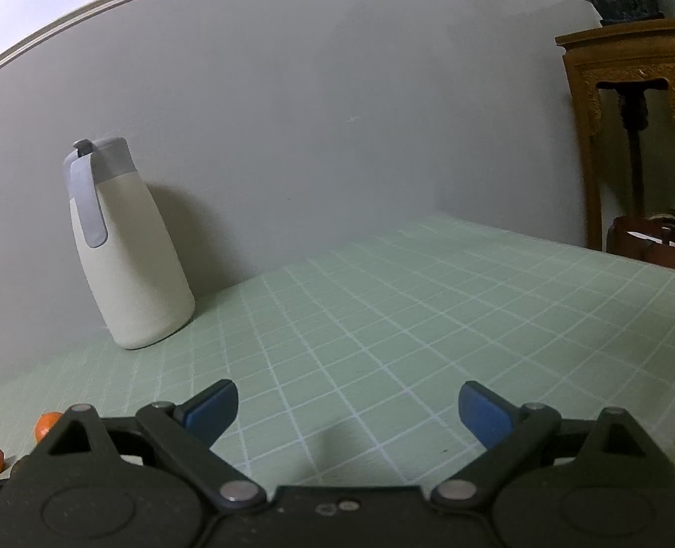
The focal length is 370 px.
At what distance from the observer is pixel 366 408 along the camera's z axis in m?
0.22

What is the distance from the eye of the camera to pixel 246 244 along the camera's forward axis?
0.57 metres

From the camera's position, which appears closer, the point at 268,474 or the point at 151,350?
the point at 268,474

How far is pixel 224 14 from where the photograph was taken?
46.8 centimetres

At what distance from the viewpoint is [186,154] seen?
50.8cm

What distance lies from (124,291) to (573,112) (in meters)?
1.00

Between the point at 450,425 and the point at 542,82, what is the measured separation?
829 mm

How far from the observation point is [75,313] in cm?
49.6

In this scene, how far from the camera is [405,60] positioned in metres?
0.57

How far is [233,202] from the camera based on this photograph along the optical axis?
0.55m

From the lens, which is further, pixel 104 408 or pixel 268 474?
pixel 104 408

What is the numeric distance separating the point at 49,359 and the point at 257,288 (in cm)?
40.6

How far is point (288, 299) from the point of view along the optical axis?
44.6 cm

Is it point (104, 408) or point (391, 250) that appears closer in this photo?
point (104, 408)

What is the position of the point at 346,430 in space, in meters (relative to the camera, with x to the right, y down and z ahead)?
(0.005, 0.094, 0.207)

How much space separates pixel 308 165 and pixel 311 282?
0.20 metres

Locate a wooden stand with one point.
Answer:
[638,39]

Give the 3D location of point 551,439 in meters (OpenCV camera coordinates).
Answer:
(0.052, 0.040, 0.072)
